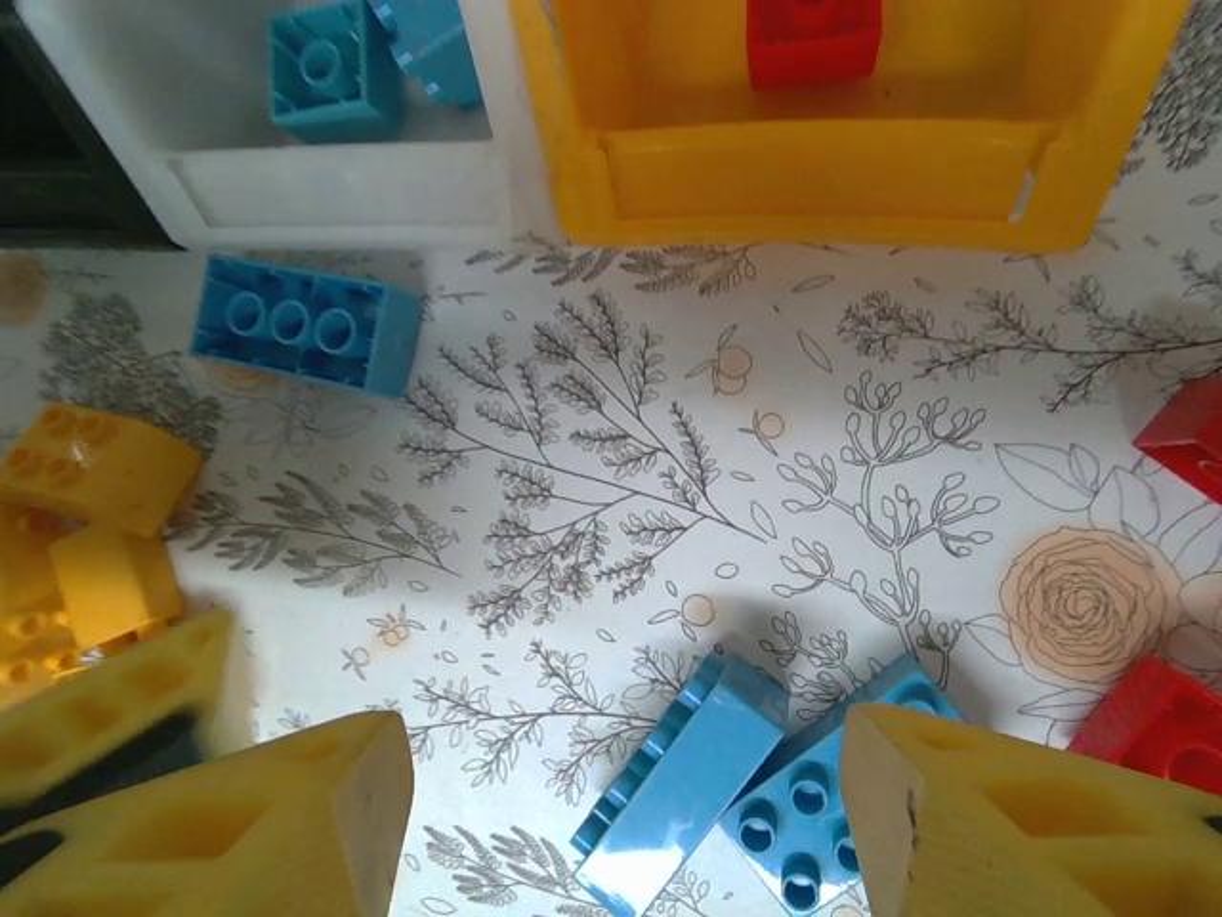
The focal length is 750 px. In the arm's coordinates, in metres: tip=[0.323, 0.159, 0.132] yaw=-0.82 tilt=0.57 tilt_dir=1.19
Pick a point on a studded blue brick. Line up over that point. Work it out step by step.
Studded blue brick: pixel (718, 730)
Spot straight below the gripper: (734, 615)
Offset right in the picture ≈ -0.001 m
Offset up in the picture ≈ -0.023 m
Picture right, in the arm's axes = (cos(yaw), sin(yaw)) = (cos(-0.82), sin(-0.82)) = (0.682, -0.731)
Picture up, in the arm's axes = (-sin(yaw), cos(yaw)) = (0.731, 0.682)
Move = offset right × picture right + offset up × picture up = -0.001 × (0.682, -0.731) + (-0.023) × (0.731, 0.682) = (-0.017, -0.015) m
New position = tip + move = (0.323, 0.159) + (-0.017, -0.015) = (0.306, 0.144) m
Length of the move = √((-0.017)² + (-0.015)²) = 0.023 m
Lined up to begin with (within 0.02 m)? 0.023 ≥ 0.02, so no
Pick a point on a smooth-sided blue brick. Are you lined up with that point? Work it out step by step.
Smooth-sided blue brick: pixel (430, 46)
Spot straight below the gripper: (734, 615)
Offset right in the picture ≈ -0.070 m
Offset up in the picture ≈ 0.153 m
Picture right, in the arm's axes = (cos(yaw), sin(yaw)) = (cos(-0.82), sin(-0.82)) = (0.682, -0.731)
Picture up, in the arm's axes = (-sin(yaw), cos(yaw)) = (0.731, 0.682)
Move = offset right × picture right + offset up × picture up = -0.070 × (0.682, -0.731) + 0.153 × (0.731, 0.682) = (0.064, 0.156) m
New position = tip + move = (0.323, 0.159) + (0.064, 0.156) = (0.387, 0.315) m
Length of the move = √(0.064² + 0.156²) = 0.169 m
Lined up (within 0.02 m)? 0.169 ≥ 0.02, so no
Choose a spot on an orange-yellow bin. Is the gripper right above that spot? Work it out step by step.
Orange-yellow bin: pixel (986, 134)
Spot straight below the gripper: (734, 615)
Offset right in the picture ≈ 0.061 m
Offset up in the picture ≈ 0.106 m
Picture right, in the arm's axes = (cos(yaw), sin(yaw)) = (cos(-0.82), sin(-0.82)) = (0.682, -0.731)
Picture up, in the arm's axes = (-sin(yaw), cos(yaw)) = (0.731, 0.682)
Move = offset right × picture right + offset up × picture up = 0.061 × (0.682, -0.731) + 0.106 × (0.731, 0.682) = (0.119, 0.028) m
New position = tip + move = (0.323, 0.159) + (0.119, 0.028) = (0.442, 0.187) m
Length of the move = √(0.119² + 0.028²) = 0.122 m
Lined up (within 0.02 m)? 0.122 ≥ 0.02, so no
